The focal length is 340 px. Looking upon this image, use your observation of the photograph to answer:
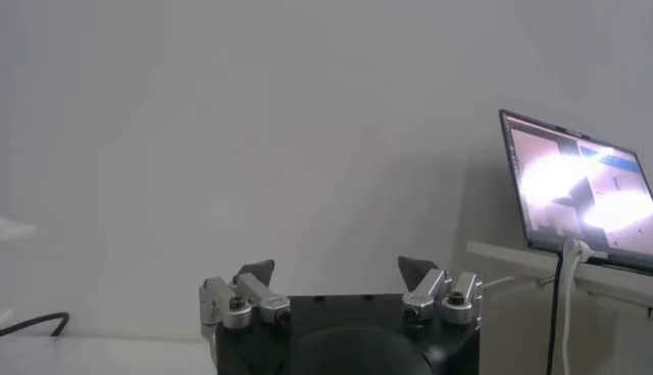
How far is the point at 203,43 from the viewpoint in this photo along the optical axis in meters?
0.537

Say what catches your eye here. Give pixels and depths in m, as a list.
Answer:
- laptop (576, 193): 0.606 m

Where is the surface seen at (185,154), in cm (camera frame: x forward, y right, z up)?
(53.2, -22.8, 6.2)

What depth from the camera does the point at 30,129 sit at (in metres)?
0.476

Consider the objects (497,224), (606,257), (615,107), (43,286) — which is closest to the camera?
(606,257)

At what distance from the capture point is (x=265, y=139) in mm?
570

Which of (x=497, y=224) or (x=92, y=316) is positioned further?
(x=497, y=224)

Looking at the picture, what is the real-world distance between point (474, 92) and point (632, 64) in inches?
19.96

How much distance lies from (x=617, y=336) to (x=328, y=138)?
0.511m

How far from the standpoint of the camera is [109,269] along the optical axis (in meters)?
0.494

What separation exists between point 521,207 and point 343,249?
30.3cm

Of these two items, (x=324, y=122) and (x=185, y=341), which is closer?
(x=185, y=341)

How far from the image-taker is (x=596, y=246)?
564mm

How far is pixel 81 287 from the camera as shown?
1.580ft

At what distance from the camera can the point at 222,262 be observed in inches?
21.32

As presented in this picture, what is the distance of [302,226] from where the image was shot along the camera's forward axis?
23.04 inches

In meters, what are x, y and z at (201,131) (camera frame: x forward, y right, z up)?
(0.539, -0.204, 0.099)

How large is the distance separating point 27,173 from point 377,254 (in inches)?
21.96
